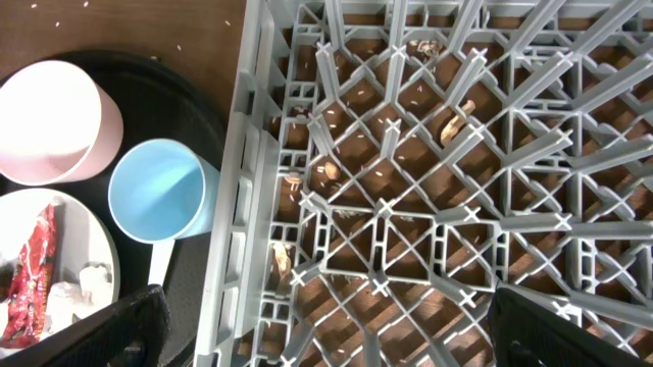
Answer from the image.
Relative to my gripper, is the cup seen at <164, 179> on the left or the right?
The cup seen at <164, 179> lies to the gripper's left.
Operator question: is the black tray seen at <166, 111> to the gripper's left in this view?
Yes
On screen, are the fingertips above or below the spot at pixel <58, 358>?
The fingertips appear above the spot at pixel <58, 358> in the frame.
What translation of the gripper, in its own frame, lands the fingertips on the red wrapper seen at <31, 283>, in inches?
In the tool frame, the offset from the fingertips to the red wrapper seen at <31, 283> is 11.1 inches to the left, 5.8 inches down and 6.8 inches forward.
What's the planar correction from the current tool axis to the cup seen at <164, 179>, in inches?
To center the cup seen at <164, 179> on the tool axis, the gripper moves 5.6 inches to the left and 1.9 inches down.
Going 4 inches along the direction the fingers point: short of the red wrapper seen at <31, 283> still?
Yes
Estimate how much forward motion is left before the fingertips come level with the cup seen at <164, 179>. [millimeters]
Depth-wise, along the approach, the cup seen at <164, 179> lies in front of the fingers by 193 millimeters.
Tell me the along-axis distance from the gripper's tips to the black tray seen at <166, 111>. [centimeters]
Ignoring sideways offset, the black tray seen at <166, 111> is ahead of the fingertips along the approach axis by 26.9 centimeters.
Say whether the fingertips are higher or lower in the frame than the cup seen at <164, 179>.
In the frame, the fingertips appear lower than the cup seen at <164, 179>.
